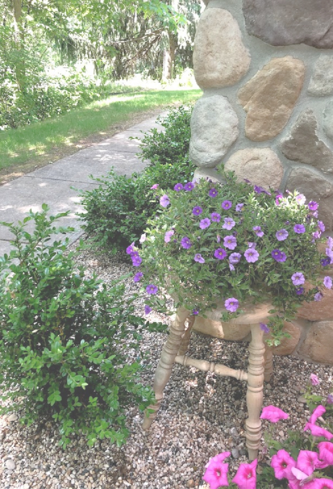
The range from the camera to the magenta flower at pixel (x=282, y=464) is 1.4 m.
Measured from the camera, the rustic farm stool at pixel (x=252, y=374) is 1.6 m away.
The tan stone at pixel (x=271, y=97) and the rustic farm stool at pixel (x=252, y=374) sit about 0.8 m from each other.
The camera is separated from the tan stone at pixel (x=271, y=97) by 1.6 m.
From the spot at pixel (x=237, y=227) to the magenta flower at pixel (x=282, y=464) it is 0.6 m.
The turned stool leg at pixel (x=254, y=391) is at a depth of 1.7 m.
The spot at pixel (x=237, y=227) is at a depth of 1.5 m.
